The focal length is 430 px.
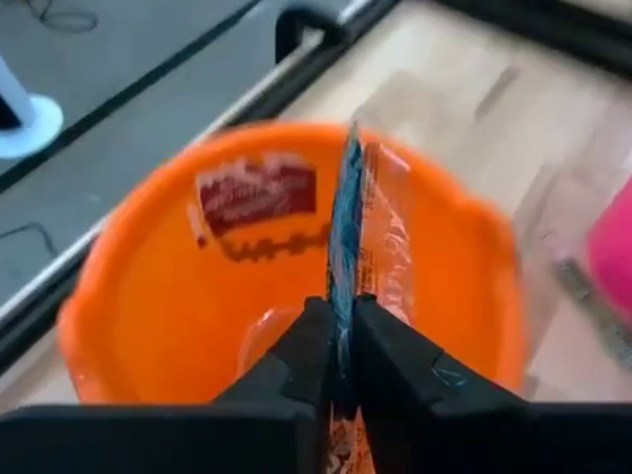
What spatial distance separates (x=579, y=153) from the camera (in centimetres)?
37.6

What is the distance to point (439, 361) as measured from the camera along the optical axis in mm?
72

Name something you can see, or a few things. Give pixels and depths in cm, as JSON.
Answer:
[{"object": "red-and-white packet", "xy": [257, 195], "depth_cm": 22.2}, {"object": "thin candy wrapper", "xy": [346, 198], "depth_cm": 11.3}]

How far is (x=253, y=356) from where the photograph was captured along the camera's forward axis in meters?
0.266

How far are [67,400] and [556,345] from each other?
31.9cm

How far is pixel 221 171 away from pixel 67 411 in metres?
0.175

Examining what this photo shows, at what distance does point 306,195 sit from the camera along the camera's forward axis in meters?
0.229

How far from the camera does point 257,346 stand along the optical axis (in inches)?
10.62

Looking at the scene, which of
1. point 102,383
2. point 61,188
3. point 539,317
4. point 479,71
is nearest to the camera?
point 102,383

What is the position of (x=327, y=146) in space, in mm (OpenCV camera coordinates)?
(5, -43, 204)

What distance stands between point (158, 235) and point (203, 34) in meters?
1.863

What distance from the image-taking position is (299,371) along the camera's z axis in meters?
0.067

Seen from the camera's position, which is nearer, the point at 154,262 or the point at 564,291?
the point at 154,262

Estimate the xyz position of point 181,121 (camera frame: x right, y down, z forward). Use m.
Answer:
(-0.491, -0.417, 1.534)

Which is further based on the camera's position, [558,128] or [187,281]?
[558,128]

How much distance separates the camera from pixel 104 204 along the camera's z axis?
4.391 feet

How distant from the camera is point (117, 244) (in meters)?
0.170

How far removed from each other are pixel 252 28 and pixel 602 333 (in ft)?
6.124
